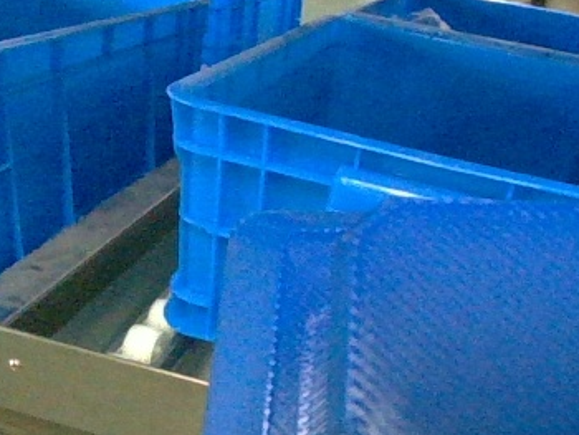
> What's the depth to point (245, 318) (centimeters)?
~6.6 centimeters
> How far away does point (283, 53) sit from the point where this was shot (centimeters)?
~57.9 centimeters
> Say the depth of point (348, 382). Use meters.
~0.060 meters
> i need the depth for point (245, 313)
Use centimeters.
~6.7 centimeters
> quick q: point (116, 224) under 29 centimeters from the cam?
no
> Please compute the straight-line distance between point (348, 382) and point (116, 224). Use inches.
~20.4 inches
